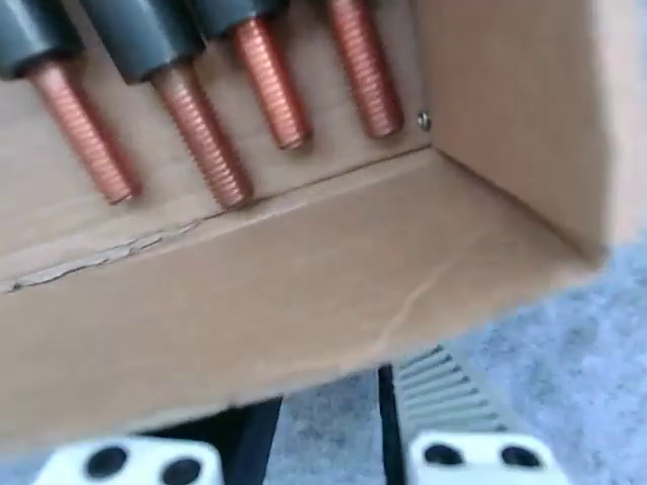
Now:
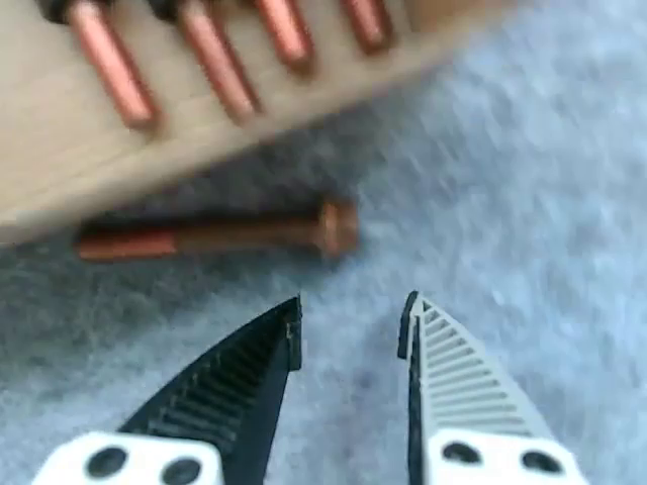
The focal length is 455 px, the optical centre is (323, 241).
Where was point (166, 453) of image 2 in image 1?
on the gripper
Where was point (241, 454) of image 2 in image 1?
on the gripper
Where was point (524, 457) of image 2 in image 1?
on the gripper
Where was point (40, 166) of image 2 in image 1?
[17, 218]
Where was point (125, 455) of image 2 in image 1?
on the gripper
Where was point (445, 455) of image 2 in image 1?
on the gripper
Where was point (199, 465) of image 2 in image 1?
on the gripper
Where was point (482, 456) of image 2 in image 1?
on the gripper
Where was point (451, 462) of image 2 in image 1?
on the gripper
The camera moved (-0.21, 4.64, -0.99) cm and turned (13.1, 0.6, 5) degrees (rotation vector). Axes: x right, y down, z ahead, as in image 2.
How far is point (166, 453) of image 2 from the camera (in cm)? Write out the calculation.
Same point in image 1: it moves with the camera, so can't triangulate
Depth ≈ 7.1 cm
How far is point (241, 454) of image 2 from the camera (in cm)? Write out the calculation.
Same point in image 1: it moves with the camera, so can't triangulate
Depth ≈ 8.1 cm
